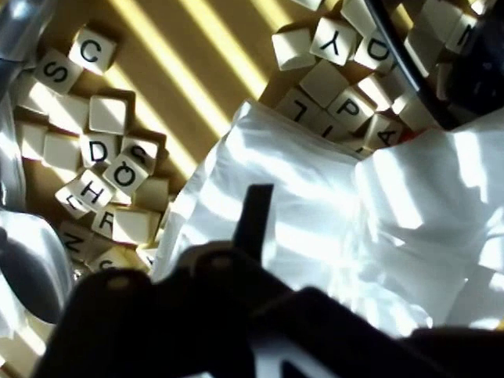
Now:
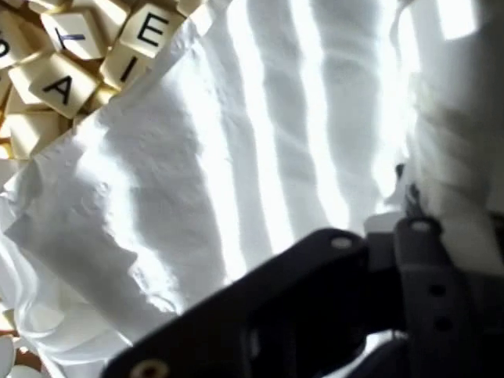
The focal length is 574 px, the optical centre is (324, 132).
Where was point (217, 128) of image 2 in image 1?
hidden
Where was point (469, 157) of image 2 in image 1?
hidden
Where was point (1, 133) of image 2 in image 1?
hidden
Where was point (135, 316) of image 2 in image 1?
out of view
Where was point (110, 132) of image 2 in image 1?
hidden
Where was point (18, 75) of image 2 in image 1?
hidden
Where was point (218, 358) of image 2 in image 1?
on the gripper
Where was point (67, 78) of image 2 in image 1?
hidden
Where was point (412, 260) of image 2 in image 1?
on the gripper
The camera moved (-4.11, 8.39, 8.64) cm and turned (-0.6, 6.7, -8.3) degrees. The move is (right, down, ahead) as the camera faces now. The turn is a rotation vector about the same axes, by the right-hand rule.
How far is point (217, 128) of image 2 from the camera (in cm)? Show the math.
In image 1: hidden, so can't triangulate
Depth ≈ 21.0 cm
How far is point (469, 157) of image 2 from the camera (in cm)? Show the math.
In image 1: hidden, so can't triangulate
Depth ≈ 14.3 cm
